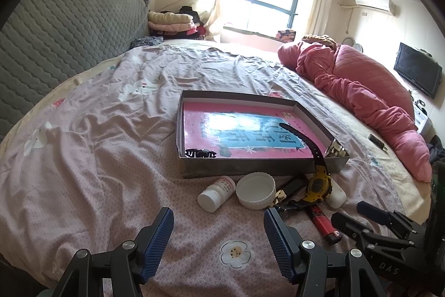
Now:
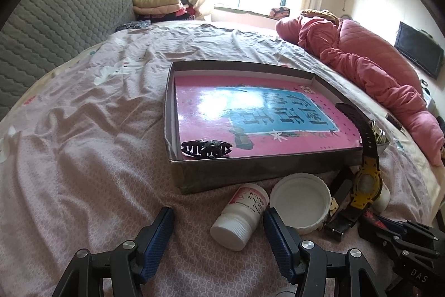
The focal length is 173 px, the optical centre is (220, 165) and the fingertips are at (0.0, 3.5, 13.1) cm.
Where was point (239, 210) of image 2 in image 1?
[216, 188]
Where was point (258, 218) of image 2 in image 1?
[226, 195]
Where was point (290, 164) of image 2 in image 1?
[253, 167]
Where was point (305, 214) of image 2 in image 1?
[256, 195]
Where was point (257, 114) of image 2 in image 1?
[239, 134]
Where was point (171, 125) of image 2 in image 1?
[180, 138]
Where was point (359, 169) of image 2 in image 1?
[313, 176]
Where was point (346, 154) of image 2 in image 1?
[301, 164]
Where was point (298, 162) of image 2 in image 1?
[259, 167]
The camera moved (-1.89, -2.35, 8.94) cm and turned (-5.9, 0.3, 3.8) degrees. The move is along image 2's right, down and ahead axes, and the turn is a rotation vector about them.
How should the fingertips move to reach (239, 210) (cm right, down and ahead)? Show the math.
In image 1: (216, 188)
Lens distortion: small
Corrected for the turn = (216, 188) rotated by (5.9, -0.3, -3.8) degrees = (216, 170)
Parallax in y = 170 - 210 = -40 px
Pixels from centre = 170 - 165 = 5 px
Depth = (focal length * move down - pixels from centre * move ahead) / parallax = (173 * (-2.35) - 5 * 8.94) / (-40) = (-406.55 - 44.7) / (-40) = -451.25 / (-40) = 11.3 cm
Right of the camera = (x - centre x) * depth / focal length = (239 - 220) * 11.3 / 173 = 1.2 cm
Down from the camera = (y - centre y) * depth / focal length = (210 - 165) * 11.3 / 173 = 2.9 cm
Offset = (right, down, depth) - fingertips = (1.2, 2.9, 11.3) - (0.0, 3.5, 13.1) = (1.2, -0.6, -1.8) cm
Between the fingers? yes
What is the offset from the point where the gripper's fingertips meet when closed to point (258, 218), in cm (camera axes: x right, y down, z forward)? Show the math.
In image 1: (226, 195)
Lens distortion: too large to triangulate
Estimated depth ≈ 11.1 cm
Right of the camera ≈ 2.6 cm
Down from the camera ≈ 3.6 cm
Offset = (right, down, depth) - fingertips = (2.6, 3.6, 11.1) - (0.0, 3.5, 13.1) = (2.6, 0.1, -2.0) cm
Between the fingers? maybe
